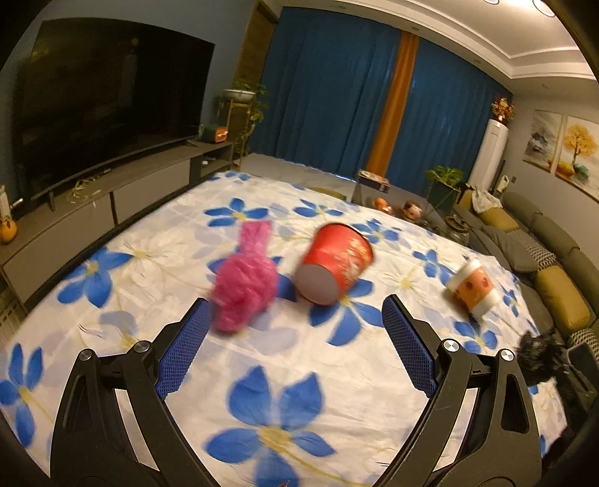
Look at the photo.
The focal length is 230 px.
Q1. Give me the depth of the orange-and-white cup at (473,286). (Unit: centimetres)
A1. Maybe 25.2 centimetres.

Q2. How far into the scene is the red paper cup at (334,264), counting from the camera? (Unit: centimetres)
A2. 21.6 centimetres.

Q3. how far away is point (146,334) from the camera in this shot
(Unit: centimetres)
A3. It's 15.3 centimetres away.

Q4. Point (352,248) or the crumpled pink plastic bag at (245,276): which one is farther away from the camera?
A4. Point (352,248) is further.

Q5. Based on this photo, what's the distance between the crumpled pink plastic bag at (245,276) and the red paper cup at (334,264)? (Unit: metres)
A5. Approximately 0.086 metres.

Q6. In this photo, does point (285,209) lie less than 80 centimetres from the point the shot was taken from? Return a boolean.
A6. true

